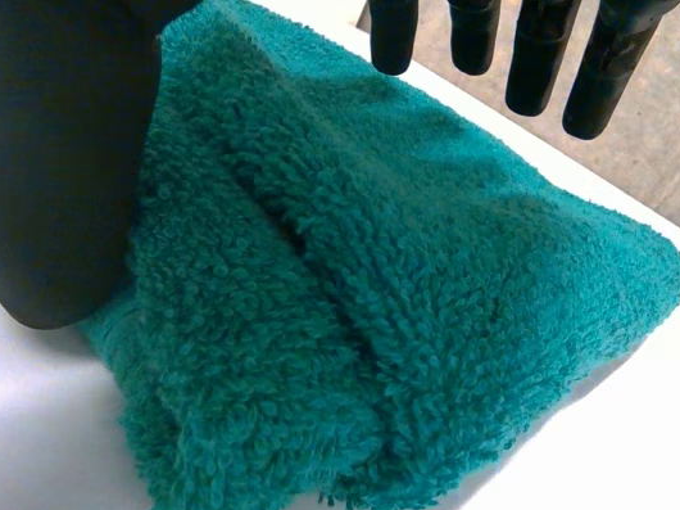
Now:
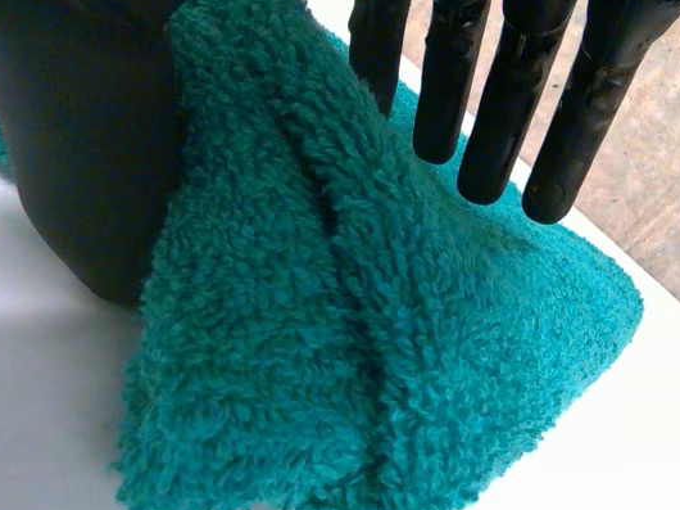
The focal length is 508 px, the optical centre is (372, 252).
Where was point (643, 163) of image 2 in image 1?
[659, 120]
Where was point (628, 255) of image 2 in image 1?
[658, 213]
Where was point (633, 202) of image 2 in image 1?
[654, 160]
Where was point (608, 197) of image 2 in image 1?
[629, 159]
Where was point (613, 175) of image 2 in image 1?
[631, 136]
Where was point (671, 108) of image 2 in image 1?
[678, 61]
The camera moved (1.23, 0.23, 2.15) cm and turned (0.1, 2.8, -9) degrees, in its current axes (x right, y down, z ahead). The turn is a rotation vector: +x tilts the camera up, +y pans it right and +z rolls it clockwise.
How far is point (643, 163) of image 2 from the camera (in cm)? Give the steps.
In image 1: (659, 120)
Lens distortion: small
Corrected for the turn = (659, 120) rotated by (-0.1, -2.8, 9) degrees = (643, 168)
Parallax in y = 168 − 163 = 5 px, too small to triangulate
Depth ≈ 60.2 cm
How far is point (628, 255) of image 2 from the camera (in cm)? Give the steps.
In image 1: (658, 213)
Lens distortion: small
Corrected for the turn = (658, 213) rotated by (-0.1, -2.8, 9) degrees = (629, 257)
Parallax in y = 257 − 255 = 2 px, too small to triangulate
Depth ≈ 61.1 cm
